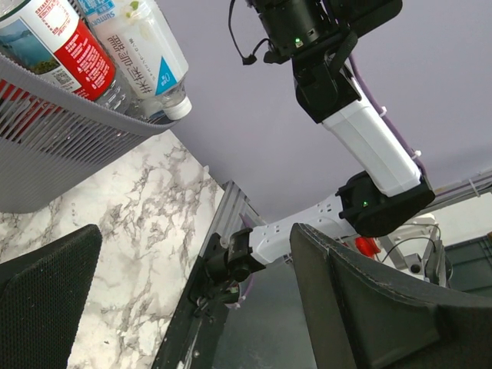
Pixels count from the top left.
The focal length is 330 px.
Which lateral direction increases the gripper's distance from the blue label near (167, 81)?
Right
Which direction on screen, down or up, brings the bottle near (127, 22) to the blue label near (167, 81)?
Down
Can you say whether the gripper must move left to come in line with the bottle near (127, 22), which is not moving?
Yes
